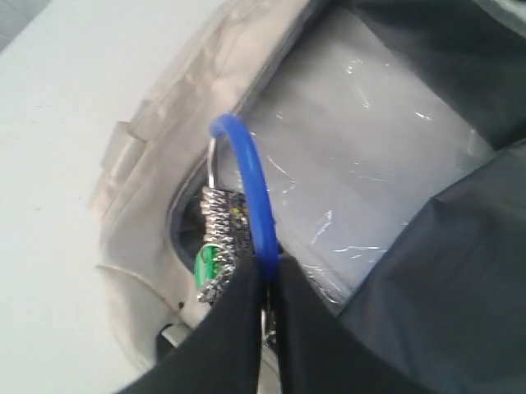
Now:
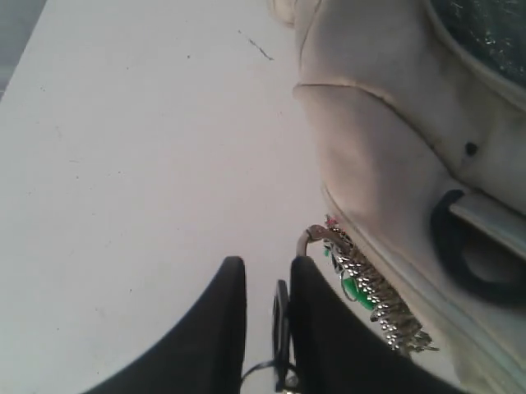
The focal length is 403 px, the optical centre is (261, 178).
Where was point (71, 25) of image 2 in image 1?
out of view
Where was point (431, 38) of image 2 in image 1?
[166, 247]
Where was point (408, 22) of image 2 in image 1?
[156, 238]
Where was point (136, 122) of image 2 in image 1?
out of view
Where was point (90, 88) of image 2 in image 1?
out of view
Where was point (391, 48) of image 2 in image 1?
[145, 251]
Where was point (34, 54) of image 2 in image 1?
out of view
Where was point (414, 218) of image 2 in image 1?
[145, 339]
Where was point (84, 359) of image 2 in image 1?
out of view
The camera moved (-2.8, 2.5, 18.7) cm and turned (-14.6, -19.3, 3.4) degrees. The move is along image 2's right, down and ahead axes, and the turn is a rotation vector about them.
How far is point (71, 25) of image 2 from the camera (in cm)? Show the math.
Match in image 1: out of view, so can't triangulate
Depth ≈ 43.9 cm
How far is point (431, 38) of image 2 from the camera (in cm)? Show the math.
Match in image 1: (166, 247)
Lens distortion: small
Corrected for the turn = (166, 247) rotated by (14.6, 19.3, -3.4) degrees = (306, 144)
Disparity in x = 306 − 431 = -125 px
Pixels from centre = 306 − 261 = 45 px
Depth = (focal length × move right − pixels from centre × move ahead) / disparity = (403 × (-2.8) − 45 × 18.7) / (-125) = (-1128.4 − 841.5) / (-125) = -1969.9 / (-125) = 15.8 cm
